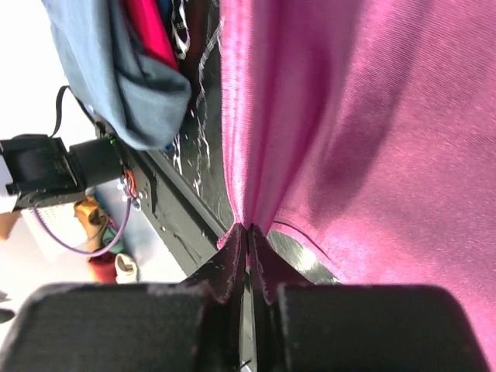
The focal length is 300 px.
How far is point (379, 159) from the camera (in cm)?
13.0
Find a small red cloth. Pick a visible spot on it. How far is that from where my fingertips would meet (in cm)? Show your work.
Where the fingertips would meet: pixel (247, 229), depth ≈ 14.9 cm
Small red cloth: pixel (143, 12), depth ≈ 21.4 cm
Ahead = object depth - fingertip depth = 21.4 - 14.9 = 6.5 cm
Right of the fingertips ≈ -7.5 cm
Down from the fingertips ≈ -14.5 cm
Distance = √(ahead² + right² + down²) = √(6.5² + (-7.5)² + (-14.5)²) = 17.6 cm
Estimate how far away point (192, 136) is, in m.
0.270
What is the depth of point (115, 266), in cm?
71.6
